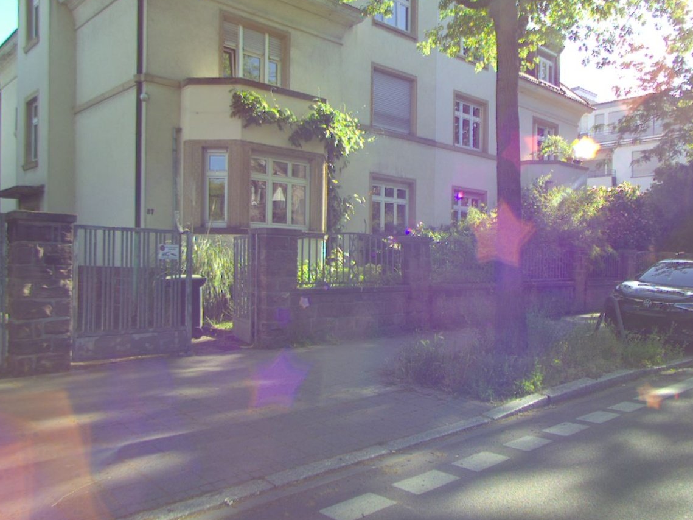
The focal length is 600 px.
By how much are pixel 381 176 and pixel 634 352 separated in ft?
34.3

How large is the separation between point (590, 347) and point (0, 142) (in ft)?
70.2

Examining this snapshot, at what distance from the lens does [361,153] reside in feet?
57.7

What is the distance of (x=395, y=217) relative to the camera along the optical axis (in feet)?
61.9

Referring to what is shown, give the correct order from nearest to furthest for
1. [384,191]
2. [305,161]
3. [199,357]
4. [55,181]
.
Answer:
1. [199,357]
2. [305,161]
3. [55,181]
4. [384,191]

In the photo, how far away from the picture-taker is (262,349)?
8796 millimetres

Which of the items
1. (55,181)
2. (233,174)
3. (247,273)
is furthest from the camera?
(55,181)

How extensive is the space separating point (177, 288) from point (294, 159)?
680 cm

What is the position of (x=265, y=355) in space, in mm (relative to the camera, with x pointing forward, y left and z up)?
(8358, 1120, -1277)

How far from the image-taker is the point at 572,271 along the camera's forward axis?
1605 cm

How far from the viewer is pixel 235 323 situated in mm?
10295

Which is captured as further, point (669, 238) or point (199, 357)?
point (669, 238)

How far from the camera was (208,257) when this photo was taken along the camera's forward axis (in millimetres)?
12421

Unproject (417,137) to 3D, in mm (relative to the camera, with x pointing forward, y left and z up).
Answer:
(19192, -2252, 3738)

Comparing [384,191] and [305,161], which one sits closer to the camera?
[305,161]

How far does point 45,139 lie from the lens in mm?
15903

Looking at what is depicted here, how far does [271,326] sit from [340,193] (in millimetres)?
8247

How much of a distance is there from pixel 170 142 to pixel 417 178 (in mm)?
8433

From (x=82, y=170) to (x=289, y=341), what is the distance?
950 cm

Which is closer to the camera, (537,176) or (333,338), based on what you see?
(333,338)

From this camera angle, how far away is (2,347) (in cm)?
742

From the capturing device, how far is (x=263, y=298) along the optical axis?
928 centimetres

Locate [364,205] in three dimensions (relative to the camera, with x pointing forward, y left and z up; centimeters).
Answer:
(1766, -52, 153)
